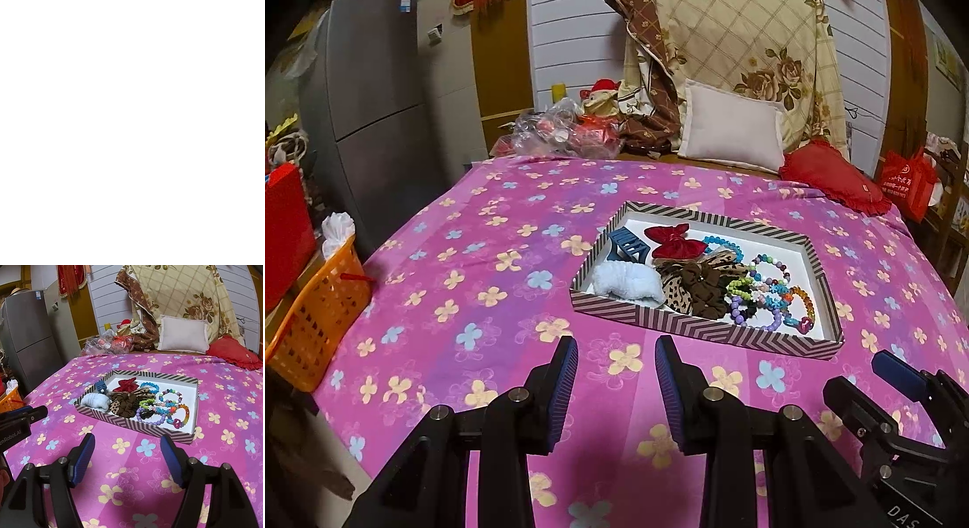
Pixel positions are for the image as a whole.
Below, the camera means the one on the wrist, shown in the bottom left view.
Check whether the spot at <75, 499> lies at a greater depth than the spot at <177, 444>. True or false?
False.

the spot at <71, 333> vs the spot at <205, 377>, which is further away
The spot at <71, 333>.

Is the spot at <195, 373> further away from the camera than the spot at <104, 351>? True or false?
False.

